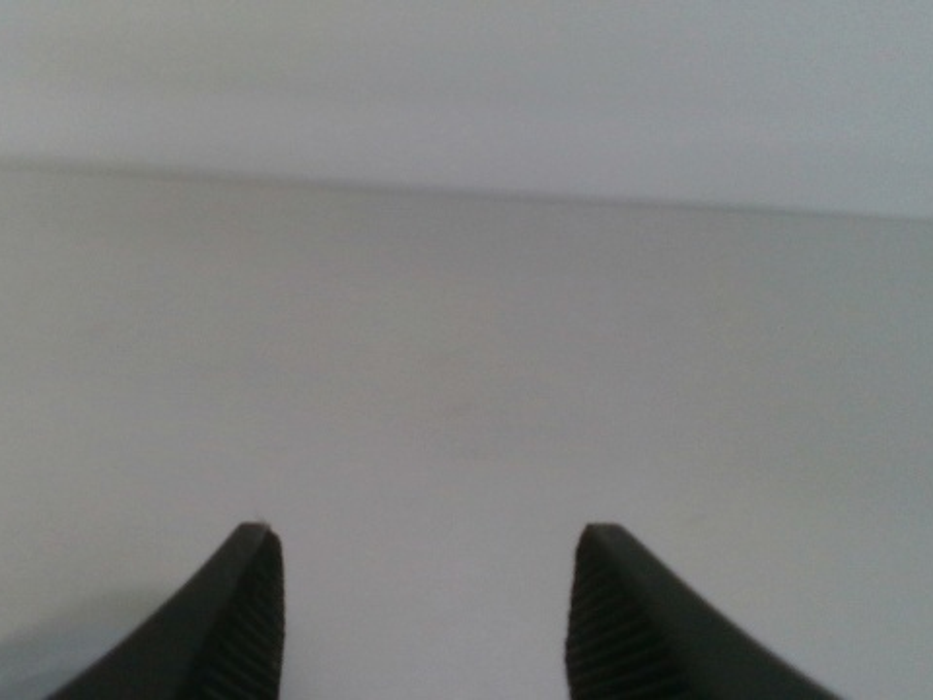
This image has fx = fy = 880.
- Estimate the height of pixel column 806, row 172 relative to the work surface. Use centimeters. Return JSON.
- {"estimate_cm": 2.9}
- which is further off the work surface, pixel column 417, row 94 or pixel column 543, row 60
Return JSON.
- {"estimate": "pixel column 543, row 60"}
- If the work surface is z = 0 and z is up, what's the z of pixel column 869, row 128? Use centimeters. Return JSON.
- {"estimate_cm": 6.1}
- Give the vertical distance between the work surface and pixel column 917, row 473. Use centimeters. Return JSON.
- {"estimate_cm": 0.0}
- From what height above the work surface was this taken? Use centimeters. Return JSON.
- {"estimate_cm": 42.0}
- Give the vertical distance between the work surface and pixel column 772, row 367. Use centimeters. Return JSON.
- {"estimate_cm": 0.0}
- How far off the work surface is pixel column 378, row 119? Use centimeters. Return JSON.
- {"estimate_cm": 6.3}
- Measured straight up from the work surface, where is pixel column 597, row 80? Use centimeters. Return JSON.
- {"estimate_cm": 9.3}
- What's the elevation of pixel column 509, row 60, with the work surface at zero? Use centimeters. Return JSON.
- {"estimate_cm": 10.6}
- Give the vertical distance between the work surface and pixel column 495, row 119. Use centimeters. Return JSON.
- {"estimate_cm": 6.5}
